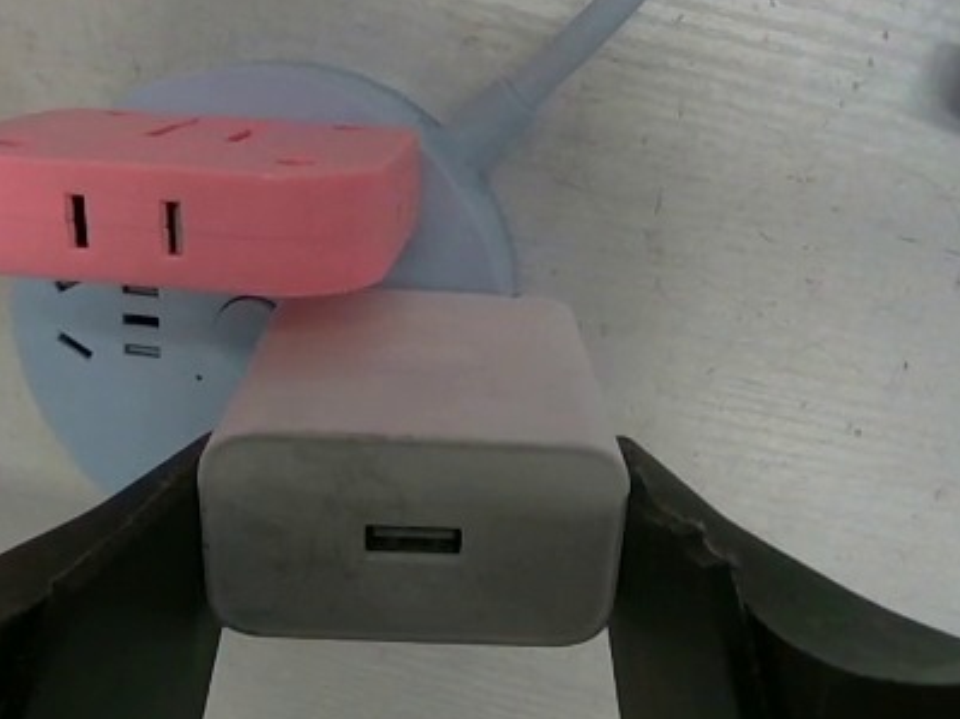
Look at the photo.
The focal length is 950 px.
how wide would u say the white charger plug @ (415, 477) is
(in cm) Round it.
My estimate is 5 cm.
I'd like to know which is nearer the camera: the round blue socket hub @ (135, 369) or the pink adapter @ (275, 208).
Pretty sure it's the pink adapter.
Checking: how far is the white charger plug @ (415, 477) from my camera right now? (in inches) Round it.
Depth: 4 in.
